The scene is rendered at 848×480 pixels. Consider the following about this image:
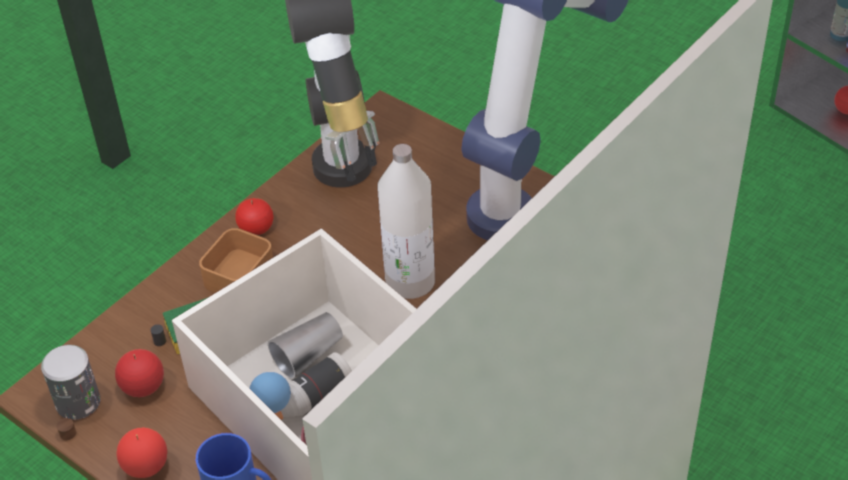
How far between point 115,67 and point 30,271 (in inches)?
33.72

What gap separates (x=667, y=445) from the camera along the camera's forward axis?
2711 millimetres

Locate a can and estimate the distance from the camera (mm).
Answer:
(71,382), 2185 mm

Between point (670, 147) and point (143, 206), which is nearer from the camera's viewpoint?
point (670, 147)

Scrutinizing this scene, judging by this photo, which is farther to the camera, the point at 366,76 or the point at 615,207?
the point at 366,76

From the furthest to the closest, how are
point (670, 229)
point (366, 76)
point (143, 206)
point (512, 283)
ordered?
point (366, 76) > point (143, 206) > point (670, 229) > point (512, 283)

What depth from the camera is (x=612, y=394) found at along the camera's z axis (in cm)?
228.5

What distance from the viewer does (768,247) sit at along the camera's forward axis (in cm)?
358.2

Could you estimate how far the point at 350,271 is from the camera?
7.464 feet

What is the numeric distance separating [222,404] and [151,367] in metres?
0.146

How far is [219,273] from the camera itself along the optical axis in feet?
8.107

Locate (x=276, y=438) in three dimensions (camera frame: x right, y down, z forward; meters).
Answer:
(-0.221, 0.297, 2.057)

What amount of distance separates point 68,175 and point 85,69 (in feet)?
1.249

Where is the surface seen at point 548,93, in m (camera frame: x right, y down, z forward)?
(0.367, -0.432, 4.049)

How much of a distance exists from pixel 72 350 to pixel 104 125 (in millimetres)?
1659

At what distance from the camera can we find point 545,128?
12.927 ft

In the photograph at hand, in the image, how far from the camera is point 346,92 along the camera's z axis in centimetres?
219.0

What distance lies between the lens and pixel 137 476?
2140 millimetres
